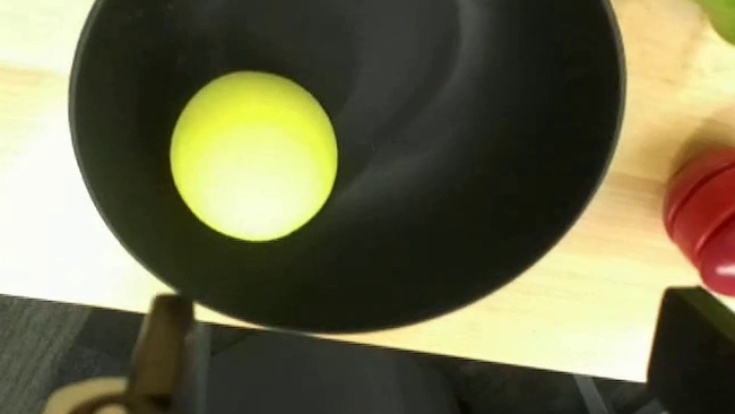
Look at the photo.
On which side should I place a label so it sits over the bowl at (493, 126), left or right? right
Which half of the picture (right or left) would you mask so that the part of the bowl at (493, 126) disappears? right
